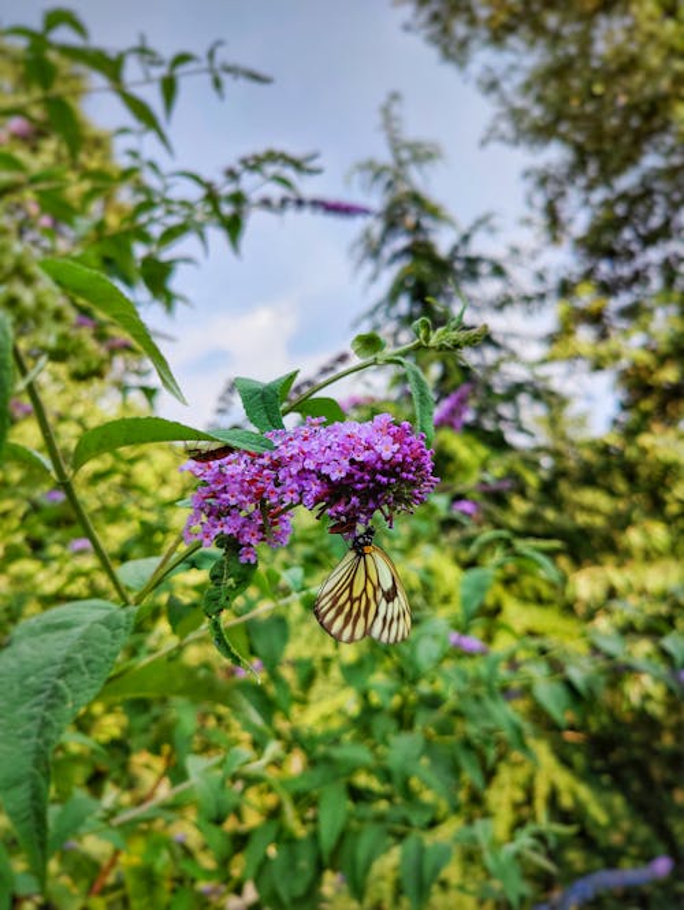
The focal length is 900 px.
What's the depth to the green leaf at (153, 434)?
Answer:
0.318 m.
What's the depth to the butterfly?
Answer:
0.396 m.
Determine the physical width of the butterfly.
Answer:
It's about 0.039 m across.
